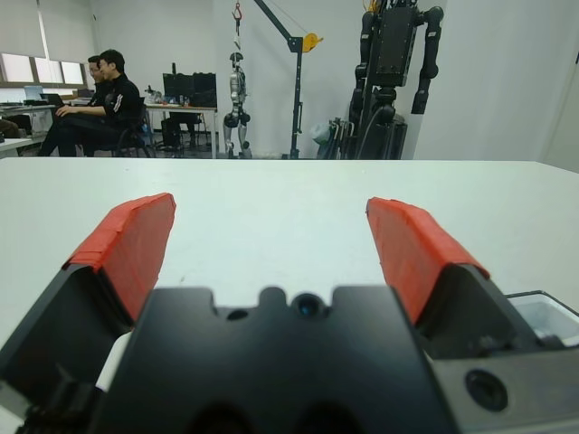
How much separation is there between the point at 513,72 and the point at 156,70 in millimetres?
3866

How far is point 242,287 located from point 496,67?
2.20m

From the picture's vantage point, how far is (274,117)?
2.50 m

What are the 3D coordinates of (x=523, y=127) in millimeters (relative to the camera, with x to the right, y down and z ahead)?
(1573, -624, 1671)

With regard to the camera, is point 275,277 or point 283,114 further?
point 283,114

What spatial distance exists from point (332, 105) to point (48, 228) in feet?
8.51

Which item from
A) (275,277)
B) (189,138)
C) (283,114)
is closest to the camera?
(275,277)

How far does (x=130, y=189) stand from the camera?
46.8cm

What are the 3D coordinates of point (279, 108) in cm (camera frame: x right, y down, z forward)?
(6.2, -107.8, 247.5)

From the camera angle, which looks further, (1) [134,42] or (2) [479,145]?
(1) [134,42]

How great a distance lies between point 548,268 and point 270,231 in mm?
306

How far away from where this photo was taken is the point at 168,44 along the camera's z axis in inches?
140.41

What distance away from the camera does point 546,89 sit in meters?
1.58

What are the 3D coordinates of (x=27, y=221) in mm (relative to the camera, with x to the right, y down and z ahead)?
(-299, -7, 328)

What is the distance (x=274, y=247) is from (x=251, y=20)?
259.9 cm

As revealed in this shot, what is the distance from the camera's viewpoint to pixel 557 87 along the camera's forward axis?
1567 mm

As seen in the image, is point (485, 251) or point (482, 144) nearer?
point (485, 251)

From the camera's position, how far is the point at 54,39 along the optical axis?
142.87 inches

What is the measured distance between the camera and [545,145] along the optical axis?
1.68m

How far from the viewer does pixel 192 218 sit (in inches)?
14.25

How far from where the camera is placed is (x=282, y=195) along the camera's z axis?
0.47 m

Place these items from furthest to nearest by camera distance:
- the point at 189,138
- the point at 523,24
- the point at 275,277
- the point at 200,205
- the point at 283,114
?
the point at 189,138, the point at 283,114, the point at 523,24, the point at 200,205, the point at 275,277

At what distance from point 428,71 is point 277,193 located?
144.3 centimetres
